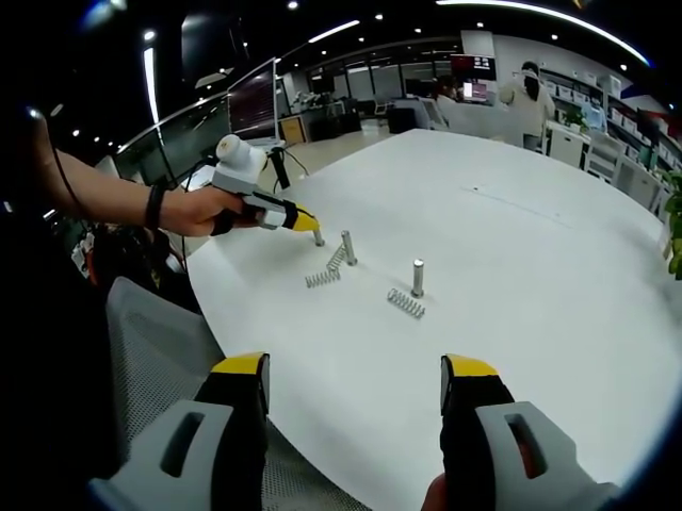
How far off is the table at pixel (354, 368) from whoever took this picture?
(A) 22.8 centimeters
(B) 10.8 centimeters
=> (A) 22.8 centimeters
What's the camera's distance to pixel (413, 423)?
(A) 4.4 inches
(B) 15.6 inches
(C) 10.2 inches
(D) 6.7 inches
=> (D) 6.7 inches
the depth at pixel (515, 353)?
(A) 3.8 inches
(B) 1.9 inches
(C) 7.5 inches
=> (C) 7.5 inches
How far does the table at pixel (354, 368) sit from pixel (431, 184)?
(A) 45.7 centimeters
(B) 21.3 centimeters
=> (A) 45.7 centimeters
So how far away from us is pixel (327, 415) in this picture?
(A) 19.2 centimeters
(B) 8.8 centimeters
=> (A) 19.2 centimeters
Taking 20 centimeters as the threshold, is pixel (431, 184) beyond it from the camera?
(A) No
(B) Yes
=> (B) Yes
